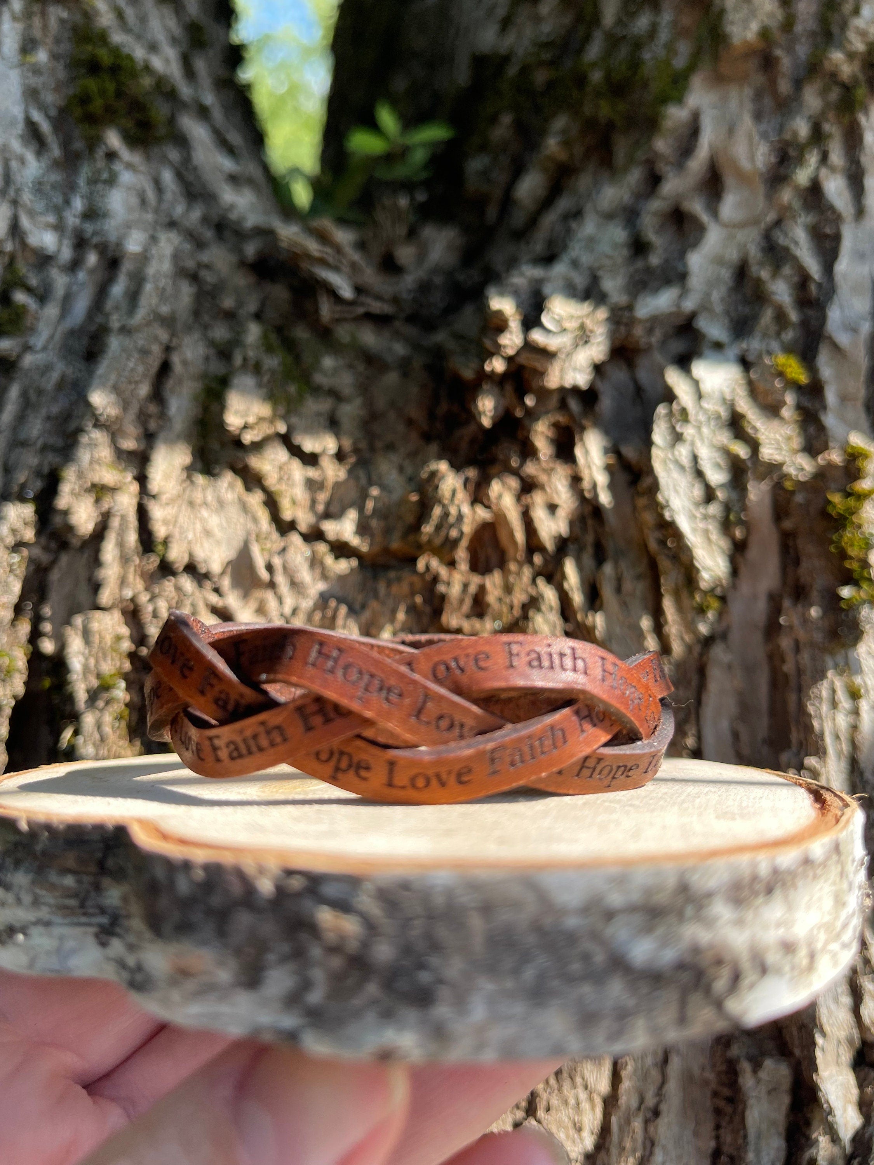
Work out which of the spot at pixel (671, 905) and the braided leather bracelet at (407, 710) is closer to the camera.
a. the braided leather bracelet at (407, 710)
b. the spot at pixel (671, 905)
b.

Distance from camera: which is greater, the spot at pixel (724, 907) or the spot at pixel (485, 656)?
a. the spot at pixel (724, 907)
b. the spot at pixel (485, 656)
b.

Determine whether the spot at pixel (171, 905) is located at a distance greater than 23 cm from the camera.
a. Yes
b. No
b.

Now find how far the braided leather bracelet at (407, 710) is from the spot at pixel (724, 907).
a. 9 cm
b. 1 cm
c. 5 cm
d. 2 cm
c.

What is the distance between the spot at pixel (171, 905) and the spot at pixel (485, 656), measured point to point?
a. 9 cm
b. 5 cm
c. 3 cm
b.

